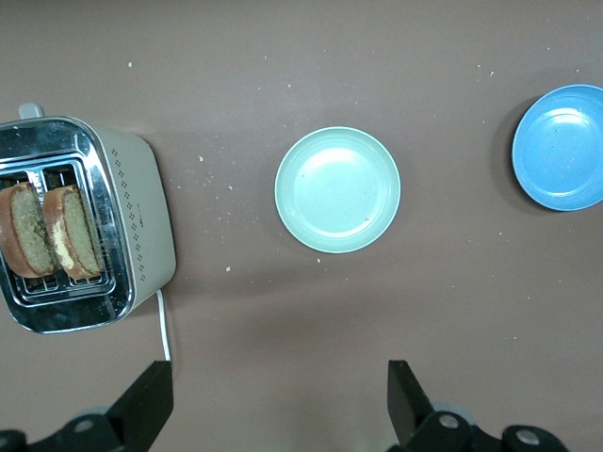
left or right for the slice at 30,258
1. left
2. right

1. left

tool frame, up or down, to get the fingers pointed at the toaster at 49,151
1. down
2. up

2. up

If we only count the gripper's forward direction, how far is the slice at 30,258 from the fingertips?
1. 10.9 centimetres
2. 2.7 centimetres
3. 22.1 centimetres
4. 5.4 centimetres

3. 22.1 centimetres

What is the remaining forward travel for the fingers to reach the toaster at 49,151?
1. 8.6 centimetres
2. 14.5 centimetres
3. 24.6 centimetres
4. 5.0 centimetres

3. 24.6 centimetres

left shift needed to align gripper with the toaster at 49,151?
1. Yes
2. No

1. Yes

